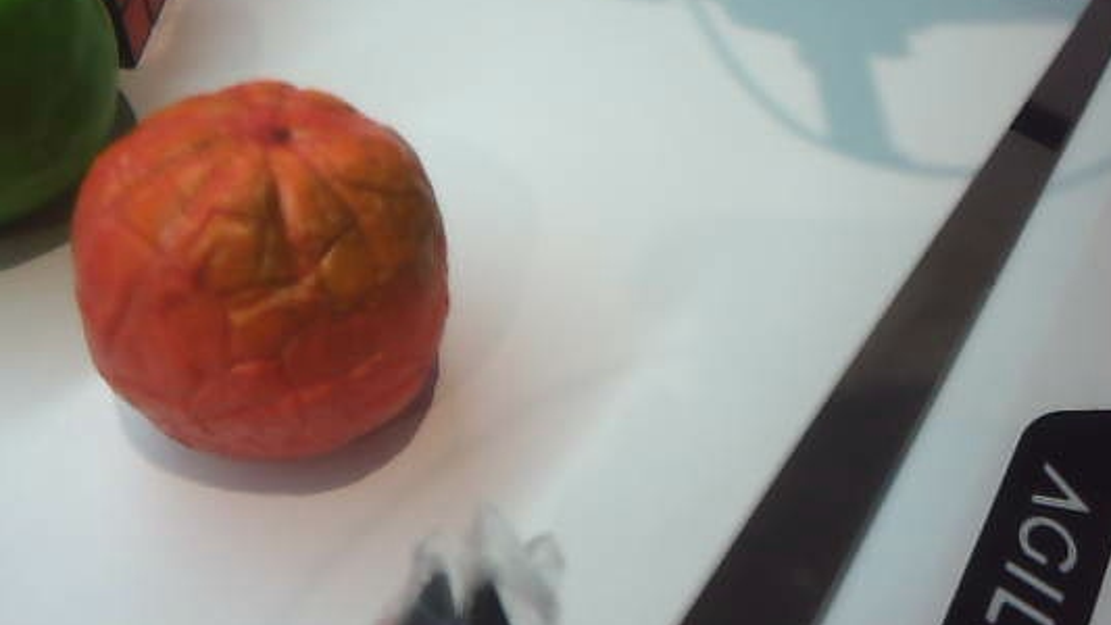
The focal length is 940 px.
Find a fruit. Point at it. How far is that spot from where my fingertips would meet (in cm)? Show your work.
Where the fingertips would meet: pixel (456, 617), depth ≈ 9.5 cm
Fruit: pixel (261, 251), depth ≈ 15.9 cm
Ahead = object depth − fingertip depth = 15.9 − 9.5 = 6.4 cm
Right of the fingertips ≈ -3.9 cm
Down from the fingertips ≈ -3.6 cm
Distance = √(ahead² + right² + down²) = √(6.4² + (-3.9)² + (-3.6)²) = 8.3 cm
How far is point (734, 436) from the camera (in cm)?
22.3
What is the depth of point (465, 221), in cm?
25.3
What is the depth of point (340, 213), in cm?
16.6
